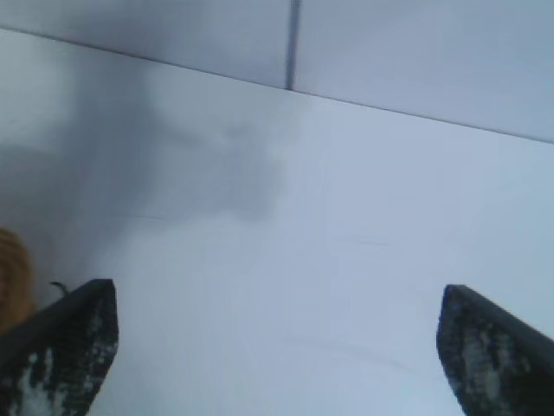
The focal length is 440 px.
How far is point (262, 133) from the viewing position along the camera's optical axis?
33.2 centimetres

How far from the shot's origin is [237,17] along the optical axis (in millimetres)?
309

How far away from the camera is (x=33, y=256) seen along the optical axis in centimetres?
31.0

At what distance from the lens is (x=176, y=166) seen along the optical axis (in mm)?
326

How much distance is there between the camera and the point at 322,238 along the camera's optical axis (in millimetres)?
311

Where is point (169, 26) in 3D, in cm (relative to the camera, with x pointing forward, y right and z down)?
(32.3, -8.0, -12.4)

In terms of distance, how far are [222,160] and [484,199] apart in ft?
0.624

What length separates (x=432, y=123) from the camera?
334 mm

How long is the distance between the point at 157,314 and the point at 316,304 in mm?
106

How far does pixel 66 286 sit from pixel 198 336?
98 mm

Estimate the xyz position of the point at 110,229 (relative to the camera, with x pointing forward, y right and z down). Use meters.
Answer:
(0.314, -0.119, 0.022)

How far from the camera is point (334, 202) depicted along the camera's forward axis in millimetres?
318

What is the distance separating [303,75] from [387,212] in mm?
121

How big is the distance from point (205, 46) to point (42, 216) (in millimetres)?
169

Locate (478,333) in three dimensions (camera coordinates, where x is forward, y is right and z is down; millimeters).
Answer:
(102, 45, 31)

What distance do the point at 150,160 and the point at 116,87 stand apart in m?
0.066

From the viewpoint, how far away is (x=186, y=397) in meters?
0.286

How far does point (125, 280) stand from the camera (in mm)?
304
